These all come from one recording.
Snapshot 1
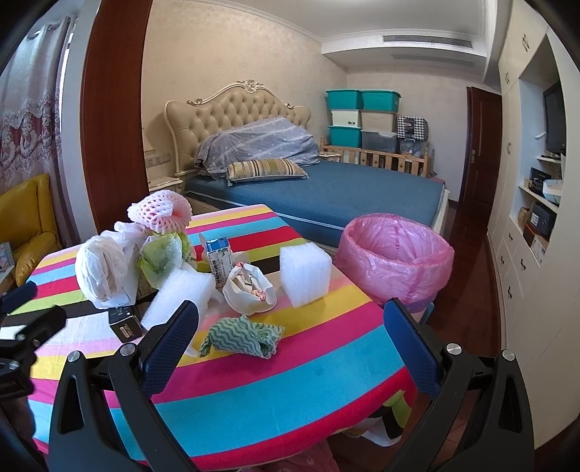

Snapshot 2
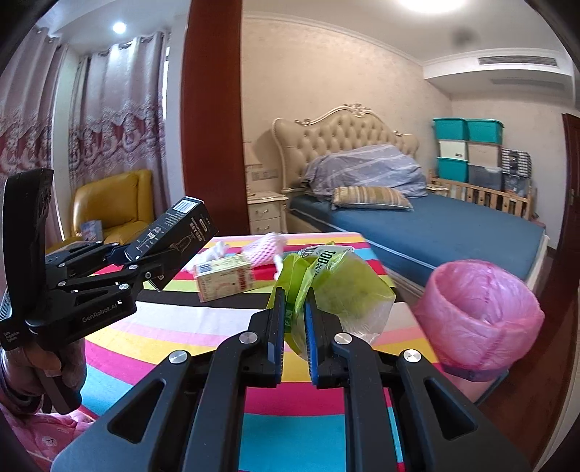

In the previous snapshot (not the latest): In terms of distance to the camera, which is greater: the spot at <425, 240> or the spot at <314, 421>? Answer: The spot at <425, 240>.
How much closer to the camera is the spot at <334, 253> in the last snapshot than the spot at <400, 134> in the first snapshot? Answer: 95.4 in.
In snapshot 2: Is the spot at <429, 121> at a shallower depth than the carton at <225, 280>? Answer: No.
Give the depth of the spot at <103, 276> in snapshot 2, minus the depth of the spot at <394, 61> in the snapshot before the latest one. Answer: -95.0 in.
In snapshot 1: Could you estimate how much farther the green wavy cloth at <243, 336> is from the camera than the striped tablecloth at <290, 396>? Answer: 1.2 in.
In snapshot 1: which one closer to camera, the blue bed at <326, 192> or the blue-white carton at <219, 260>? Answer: The blue-white carton.
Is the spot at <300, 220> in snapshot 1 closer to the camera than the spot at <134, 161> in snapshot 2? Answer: Yes.
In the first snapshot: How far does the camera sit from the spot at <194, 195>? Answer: 69.6 in.
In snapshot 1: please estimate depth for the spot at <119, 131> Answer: 22.6 in.
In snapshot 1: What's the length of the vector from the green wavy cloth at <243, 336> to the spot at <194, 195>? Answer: 71.7 in.
